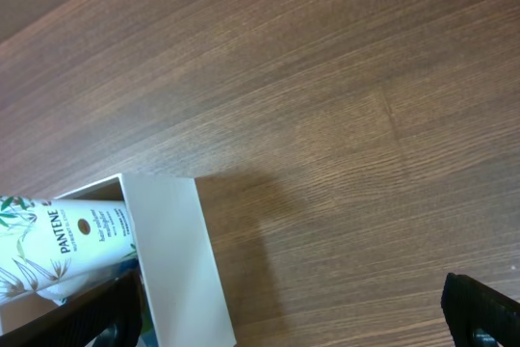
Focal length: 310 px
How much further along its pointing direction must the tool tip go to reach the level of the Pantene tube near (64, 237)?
About 9.5 cm along the axis.

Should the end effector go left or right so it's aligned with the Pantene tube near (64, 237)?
I'm going with left.

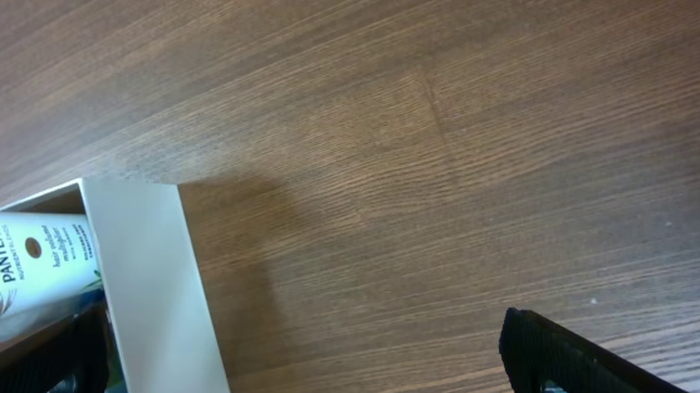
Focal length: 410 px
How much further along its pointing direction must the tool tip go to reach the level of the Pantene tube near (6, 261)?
About 9.5 cm along the axis.

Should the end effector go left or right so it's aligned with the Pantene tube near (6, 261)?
I'm going with left.

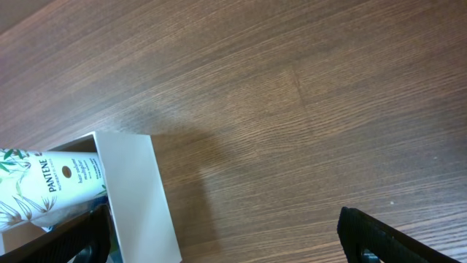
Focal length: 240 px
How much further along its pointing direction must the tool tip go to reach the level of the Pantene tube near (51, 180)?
About 9.5 cm along the axis.

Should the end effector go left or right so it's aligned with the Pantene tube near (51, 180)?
I'm going with left.

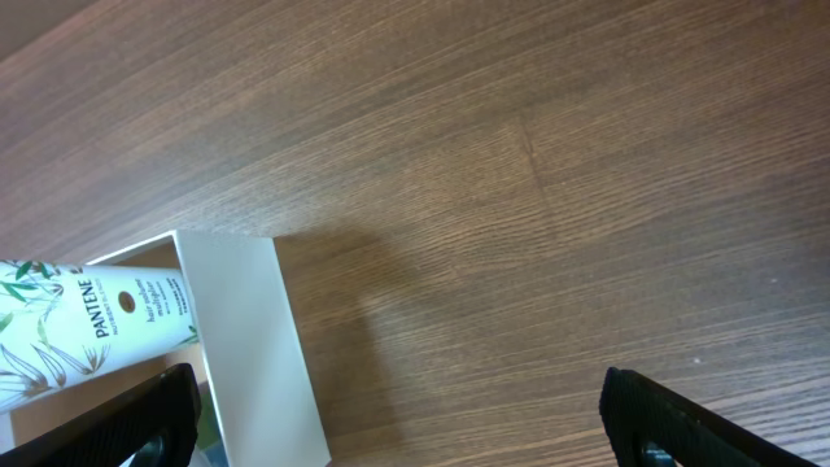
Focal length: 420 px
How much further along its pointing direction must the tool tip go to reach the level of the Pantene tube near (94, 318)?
About 9.7 cm along the axis.

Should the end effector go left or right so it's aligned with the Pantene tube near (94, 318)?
I'm going with left.

